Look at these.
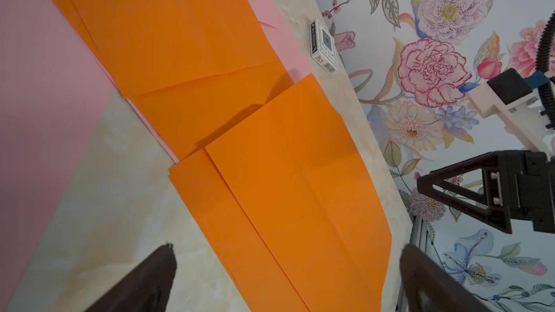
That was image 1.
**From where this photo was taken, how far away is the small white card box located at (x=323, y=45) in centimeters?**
~44.4 cm

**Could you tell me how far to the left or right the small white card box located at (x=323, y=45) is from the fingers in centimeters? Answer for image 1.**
right by 6.7 cm

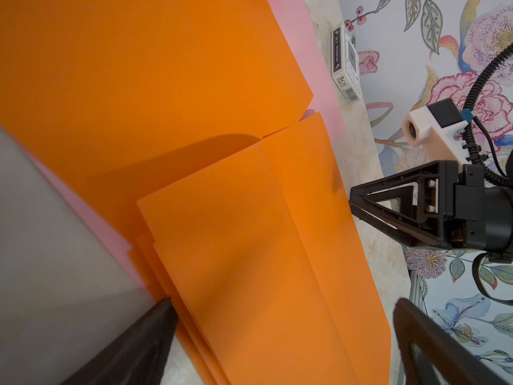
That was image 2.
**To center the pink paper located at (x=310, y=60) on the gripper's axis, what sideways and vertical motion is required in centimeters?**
right by 3.0 cm and up by 9.3 cm

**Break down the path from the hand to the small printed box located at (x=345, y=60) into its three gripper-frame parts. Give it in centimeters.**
right by 8.5 cm, up by 9.4 cm and forward by 29.4 cm

